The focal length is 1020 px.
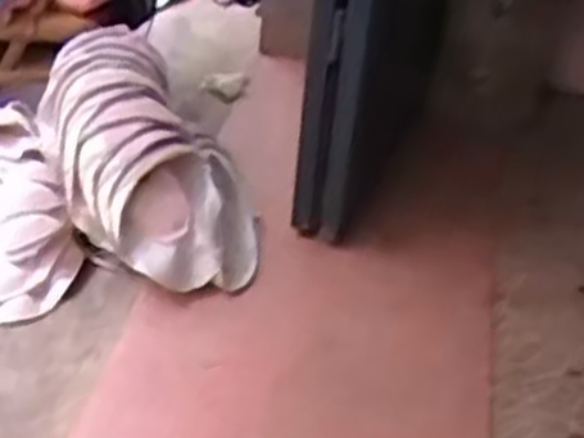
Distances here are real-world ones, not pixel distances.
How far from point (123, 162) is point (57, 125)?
155 millimetres

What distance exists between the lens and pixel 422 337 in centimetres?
144.5

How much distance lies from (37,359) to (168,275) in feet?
0.711

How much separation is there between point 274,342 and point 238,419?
175 millimetres

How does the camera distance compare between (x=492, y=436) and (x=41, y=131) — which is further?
(x=41, y=131)

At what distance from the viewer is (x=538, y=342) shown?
1476 millimetres

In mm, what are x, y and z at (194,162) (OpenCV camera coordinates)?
(-149, -86, 1553)

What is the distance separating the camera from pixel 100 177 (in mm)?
1443

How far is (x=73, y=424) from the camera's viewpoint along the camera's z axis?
121.7 cm

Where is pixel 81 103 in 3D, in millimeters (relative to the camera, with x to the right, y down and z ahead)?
(-313, -172, 1516)

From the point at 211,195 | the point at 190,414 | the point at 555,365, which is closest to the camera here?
the point at 190,414

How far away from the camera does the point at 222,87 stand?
221.9 centimetres

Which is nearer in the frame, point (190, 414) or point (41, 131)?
point (190, 414)

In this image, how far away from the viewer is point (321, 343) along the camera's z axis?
1.437m

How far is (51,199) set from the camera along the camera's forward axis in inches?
59.59

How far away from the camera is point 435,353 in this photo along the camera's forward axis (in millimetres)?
1430

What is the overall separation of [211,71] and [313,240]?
70.3 cm

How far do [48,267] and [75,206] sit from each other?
0.323 feet

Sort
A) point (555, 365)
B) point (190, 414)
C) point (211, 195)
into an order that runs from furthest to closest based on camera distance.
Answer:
point (211, 195)
point (555, 365)
point (190, 414)

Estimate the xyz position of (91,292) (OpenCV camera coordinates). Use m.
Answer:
(-0.300, 0.110, 1.529)

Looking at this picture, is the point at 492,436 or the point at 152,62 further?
the point at 152,62

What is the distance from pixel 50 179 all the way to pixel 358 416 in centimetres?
58.9

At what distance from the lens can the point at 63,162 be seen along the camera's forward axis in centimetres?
152.4
